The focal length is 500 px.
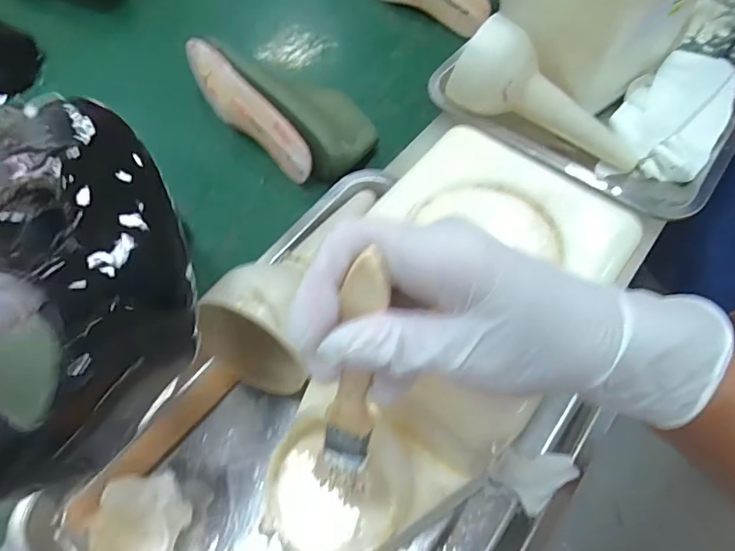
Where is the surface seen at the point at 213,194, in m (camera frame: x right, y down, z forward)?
(-0.171, -0.092, 0.559)

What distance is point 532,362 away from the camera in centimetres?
17.0

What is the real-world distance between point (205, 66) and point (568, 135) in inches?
15.81

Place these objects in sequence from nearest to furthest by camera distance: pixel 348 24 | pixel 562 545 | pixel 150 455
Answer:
pixel 150 455
pixel 348 24
pixel 562 545

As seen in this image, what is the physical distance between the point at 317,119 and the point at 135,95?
0.281 meters

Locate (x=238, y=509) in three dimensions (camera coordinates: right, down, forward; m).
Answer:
(-0.089, 0.160, 0.355)

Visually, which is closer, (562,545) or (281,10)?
(281,10)

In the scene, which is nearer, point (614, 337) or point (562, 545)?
point (614, 337)

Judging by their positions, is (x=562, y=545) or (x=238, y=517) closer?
(x=238, y=517)

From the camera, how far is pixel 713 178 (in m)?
0.439

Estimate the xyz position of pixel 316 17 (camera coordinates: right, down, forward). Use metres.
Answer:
(-0.070, -0.359, 0.675)

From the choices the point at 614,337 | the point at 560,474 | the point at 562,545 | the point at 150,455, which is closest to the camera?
the point at 614,337

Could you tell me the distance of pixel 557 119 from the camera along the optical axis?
1.502 feet

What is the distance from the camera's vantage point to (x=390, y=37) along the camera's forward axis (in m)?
0.655

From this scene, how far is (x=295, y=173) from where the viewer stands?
1.762 ft

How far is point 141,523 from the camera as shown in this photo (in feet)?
1.059

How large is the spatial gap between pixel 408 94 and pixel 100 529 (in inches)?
20.46

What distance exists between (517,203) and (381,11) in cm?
53.1

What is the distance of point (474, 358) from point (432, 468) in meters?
0.163

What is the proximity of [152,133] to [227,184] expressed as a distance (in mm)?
135

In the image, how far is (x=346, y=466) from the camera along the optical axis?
0.247m

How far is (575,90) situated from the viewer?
468 mm

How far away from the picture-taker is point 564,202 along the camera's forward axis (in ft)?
0.870
